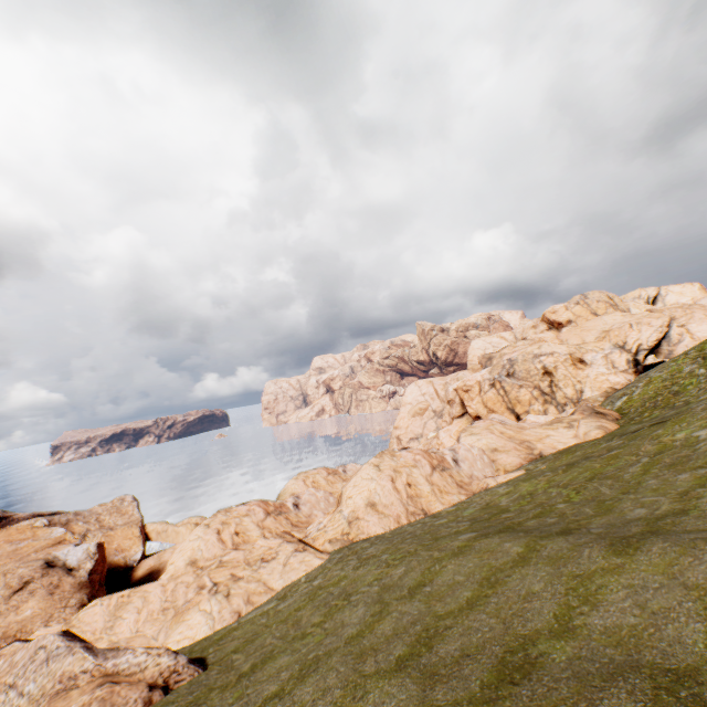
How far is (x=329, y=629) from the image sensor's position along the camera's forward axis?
44.8 ft

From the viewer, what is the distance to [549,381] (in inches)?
2408

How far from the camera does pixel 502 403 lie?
6481 centimetres

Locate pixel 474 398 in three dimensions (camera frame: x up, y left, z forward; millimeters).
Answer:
(-8867, -23975, 70062)

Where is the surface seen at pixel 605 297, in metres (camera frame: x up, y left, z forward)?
(12.48, -56.46, 79.06)

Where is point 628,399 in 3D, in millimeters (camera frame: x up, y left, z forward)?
(-6030, -36110, 46500)

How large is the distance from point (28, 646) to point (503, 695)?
21.5m

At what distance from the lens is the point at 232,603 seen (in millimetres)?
20406

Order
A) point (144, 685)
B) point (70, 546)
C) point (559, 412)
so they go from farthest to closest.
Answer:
point (559, 412) → point (70, 546) → point (144, 685)

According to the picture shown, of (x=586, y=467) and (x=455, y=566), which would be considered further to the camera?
(x=586, y=467)

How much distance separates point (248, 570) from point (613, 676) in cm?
2185

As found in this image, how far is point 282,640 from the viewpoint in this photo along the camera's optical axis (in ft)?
47.6

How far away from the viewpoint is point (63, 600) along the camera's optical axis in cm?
2914

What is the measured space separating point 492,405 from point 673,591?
60836 mm

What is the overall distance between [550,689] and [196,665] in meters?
14.8

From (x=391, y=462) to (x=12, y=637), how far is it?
104 ft

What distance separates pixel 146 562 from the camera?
42094 mm

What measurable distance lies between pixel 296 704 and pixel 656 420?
125 ft

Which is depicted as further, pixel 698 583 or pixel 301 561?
pixel 301 561

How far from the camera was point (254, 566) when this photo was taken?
23.3m

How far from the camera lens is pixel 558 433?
4284cm

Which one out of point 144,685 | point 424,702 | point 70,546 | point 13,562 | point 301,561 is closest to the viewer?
point 424,702

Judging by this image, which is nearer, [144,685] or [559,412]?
[144,685]
